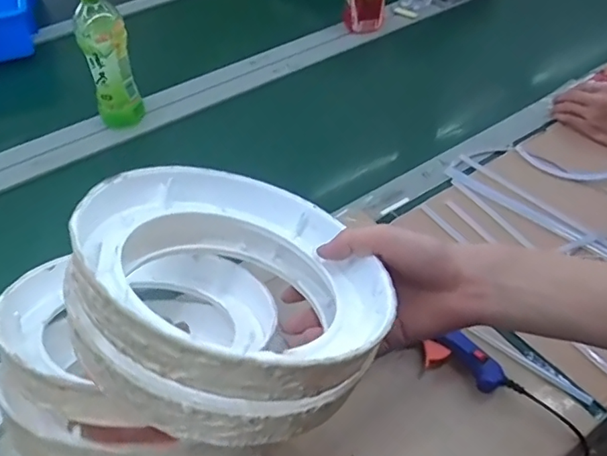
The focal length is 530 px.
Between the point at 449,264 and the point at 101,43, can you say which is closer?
the point at 449,264

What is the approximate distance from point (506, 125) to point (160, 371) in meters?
0.698

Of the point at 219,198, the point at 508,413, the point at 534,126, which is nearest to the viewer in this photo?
the point at 219,198

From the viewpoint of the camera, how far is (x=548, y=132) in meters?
0.812

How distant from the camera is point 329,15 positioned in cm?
141.5

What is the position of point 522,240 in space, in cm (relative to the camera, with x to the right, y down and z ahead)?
(25.6, 1.3, 65.8)

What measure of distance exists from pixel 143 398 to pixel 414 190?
20.35 inches

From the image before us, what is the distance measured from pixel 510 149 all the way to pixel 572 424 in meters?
0.363

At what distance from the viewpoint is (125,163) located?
110.7 centimetres

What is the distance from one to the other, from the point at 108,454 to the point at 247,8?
1.238m

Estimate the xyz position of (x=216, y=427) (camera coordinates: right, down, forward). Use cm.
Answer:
(-4.8, 10.9, 29.7)

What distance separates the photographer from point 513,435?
50.7cm

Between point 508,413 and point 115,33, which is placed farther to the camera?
point 115,33

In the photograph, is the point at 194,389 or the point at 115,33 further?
the point at 115,33

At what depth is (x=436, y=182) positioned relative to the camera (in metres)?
0.727

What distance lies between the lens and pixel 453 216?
0.675 m

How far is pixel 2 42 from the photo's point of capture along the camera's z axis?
36.22 inches

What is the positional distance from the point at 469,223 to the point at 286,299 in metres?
0.297

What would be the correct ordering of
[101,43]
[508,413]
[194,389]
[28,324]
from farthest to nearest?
[101,43] → [508,413] → [28,324] → [194,389]

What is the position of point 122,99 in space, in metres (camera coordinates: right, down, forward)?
(-0.272, -0.192, 0.772)

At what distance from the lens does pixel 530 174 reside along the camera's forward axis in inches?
29.65

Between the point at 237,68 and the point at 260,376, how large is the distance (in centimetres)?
78.0

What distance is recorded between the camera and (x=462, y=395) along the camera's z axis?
1.728ft
